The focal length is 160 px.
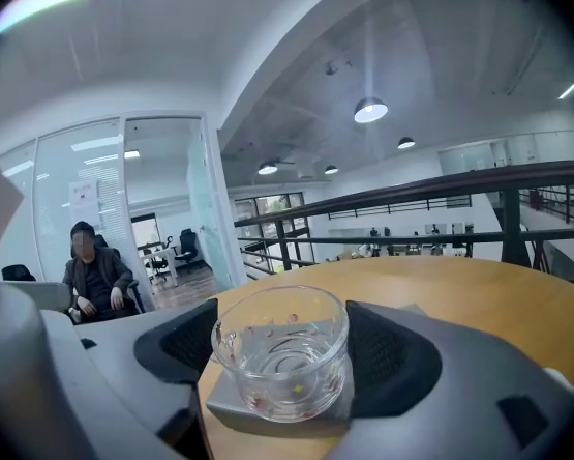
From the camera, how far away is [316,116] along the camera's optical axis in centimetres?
346.7

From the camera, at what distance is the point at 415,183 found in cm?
50.7

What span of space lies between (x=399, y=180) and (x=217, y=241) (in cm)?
568.4

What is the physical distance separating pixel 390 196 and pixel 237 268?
1.611m

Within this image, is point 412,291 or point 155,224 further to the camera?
point 155,224

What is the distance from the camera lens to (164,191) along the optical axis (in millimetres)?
3496

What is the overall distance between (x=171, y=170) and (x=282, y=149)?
3.464 meters

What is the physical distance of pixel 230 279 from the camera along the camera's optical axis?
1708mm

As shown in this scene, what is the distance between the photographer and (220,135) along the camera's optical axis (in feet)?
5.626

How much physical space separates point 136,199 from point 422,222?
838.8 centimetres

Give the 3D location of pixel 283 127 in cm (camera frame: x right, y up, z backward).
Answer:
(-6.6, 270.0, -373.3)

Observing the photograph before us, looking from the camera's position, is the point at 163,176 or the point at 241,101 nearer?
the point at 241,101

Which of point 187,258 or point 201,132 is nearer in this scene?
point 201,132

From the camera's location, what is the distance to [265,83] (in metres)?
1.049

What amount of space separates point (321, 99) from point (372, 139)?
2.612 meters

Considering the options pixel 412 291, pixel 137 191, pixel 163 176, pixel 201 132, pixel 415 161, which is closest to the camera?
pixel 412 291

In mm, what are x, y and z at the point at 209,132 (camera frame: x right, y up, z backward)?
(-889, 1135, -1527)

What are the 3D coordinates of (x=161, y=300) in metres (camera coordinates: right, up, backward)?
(-2.111, -1.210, -2.090)

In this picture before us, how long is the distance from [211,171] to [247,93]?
2.862 ft

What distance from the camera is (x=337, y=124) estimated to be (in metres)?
3.908

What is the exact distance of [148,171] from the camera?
3.172 metres

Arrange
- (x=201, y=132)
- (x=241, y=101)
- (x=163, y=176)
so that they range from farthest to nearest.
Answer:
1. (x=163, y=176)
2. (x=201, y=132)
3. (x=241, y=101)

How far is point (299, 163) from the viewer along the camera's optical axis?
443.8cm
